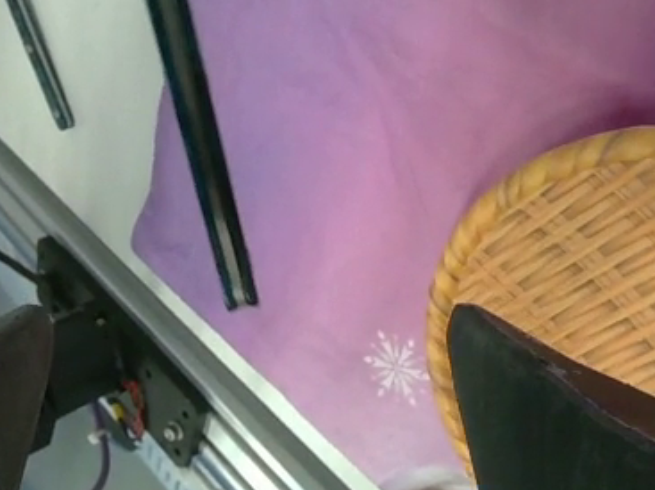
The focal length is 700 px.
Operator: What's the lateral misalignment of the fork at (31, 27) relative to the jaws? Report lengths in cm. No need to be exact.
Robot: left by 15 cm
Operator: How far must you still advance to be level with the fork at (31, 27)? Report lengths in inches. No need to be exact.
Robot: 12 in
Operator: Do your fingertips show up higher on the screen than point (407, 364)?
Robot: yes
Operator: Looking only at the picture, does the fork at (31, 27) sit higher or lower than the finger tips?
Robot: higher
